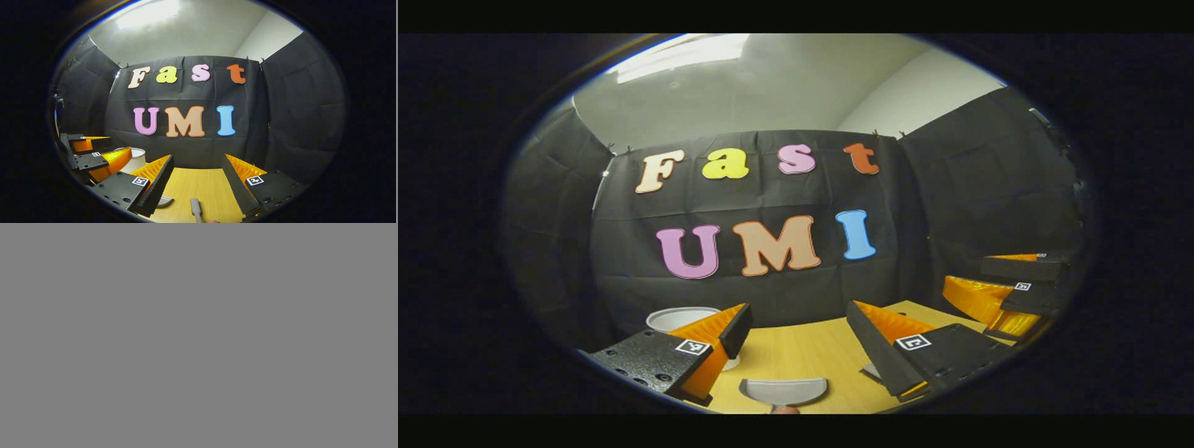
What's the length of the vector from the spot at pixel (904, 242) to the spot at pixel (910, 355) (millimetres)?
830 millimeters.
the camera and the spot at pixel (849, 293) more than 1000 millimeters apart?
No.
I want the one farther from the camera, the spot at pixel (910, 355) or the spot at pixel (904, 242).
The spot at pixel (904, 242).
